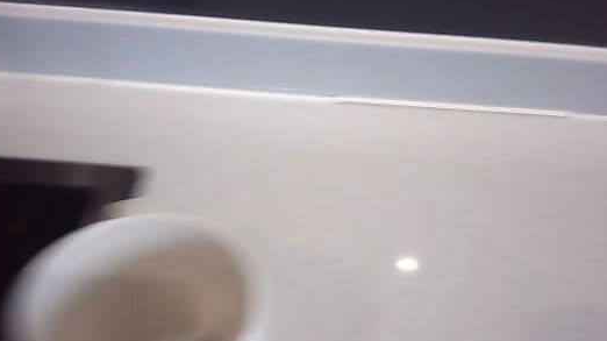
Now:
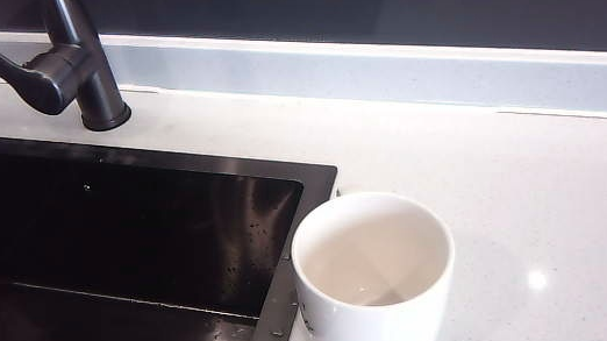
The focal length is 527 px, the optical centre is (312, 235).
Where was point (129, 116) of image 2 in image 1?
out of view
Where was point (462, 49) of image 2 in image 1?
[298, 26]
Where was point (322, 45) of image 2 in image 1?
[125, 13]
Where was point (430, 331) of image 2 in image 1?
out of view
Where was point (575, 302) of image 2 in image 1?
[427, 333]
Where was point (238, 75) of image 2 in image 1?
[16, 48]
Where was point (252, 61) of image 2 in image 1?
[33, 30]
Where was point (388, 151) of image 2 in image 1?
[214, 149]
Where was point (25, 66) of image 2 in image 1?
out of view
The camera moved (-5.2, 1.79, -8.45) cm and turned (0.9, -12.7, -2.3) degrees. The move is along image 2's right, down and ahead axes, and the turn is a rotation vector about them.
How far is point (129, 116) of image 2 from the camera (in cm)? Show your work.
Same point in image 1: out of view, so can't triangulate
Depth ≈ 54.7 cm
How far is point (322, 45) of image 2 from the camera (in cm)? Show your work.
Same point in image 1: (125, 13)
Lens distortion: small
With the camera's turn undone = (125, 13) rotated by (-0.9, 12.7, 2.3) degrees = (258, 29)
Parallax in x = 258 - 322 = -64 px
Pixels from centre = 258 - 312 = -54 px
Depth = (focal length * move right - pixels from centre * move ahead) / parallax = (527 * (-5.2) - (-54) * (-8.45)) / (-64) = (-2740.4 - 456.3) / (-64) = -3196.7 / (-64) = 49.9 cm
